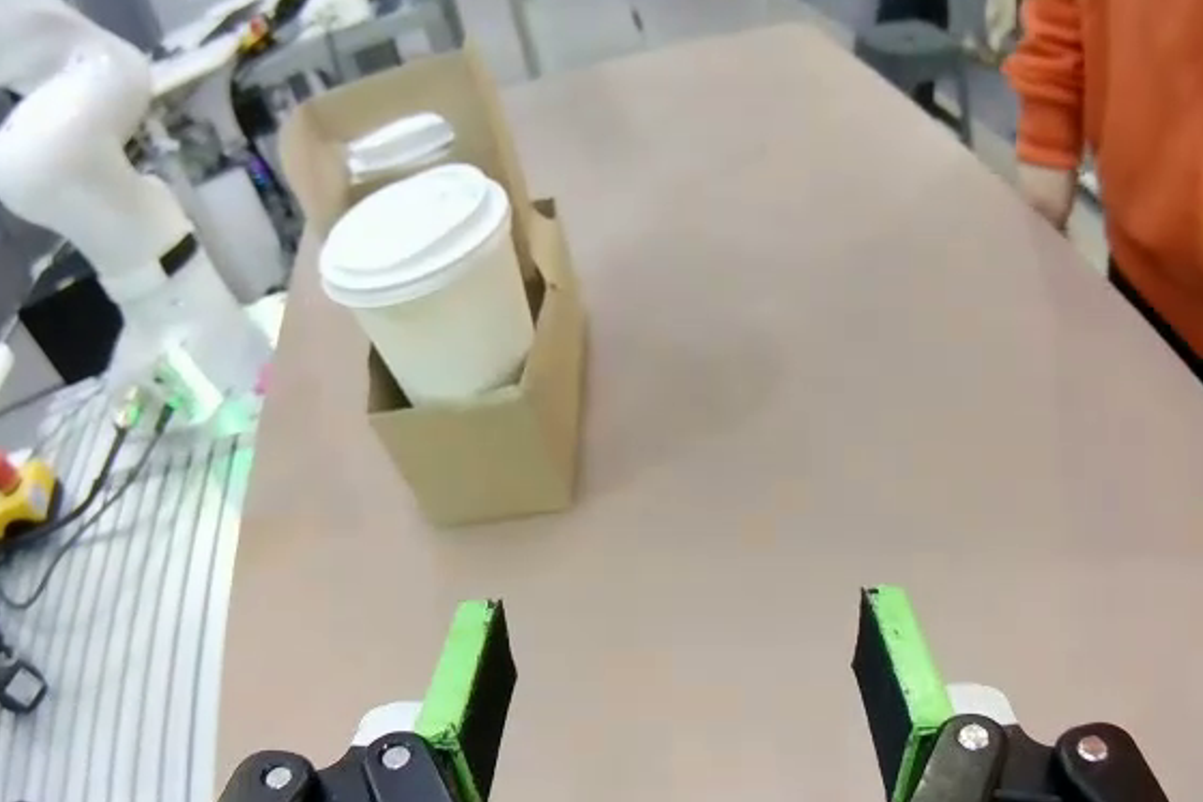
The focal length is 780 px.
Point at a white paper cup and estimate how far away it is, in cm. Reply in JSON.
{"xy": [419, 261], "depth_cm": 31.4}
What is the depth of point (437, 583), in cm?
40.3
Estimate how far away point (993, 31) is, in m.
2.601
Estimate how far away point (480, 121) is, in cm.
35.8
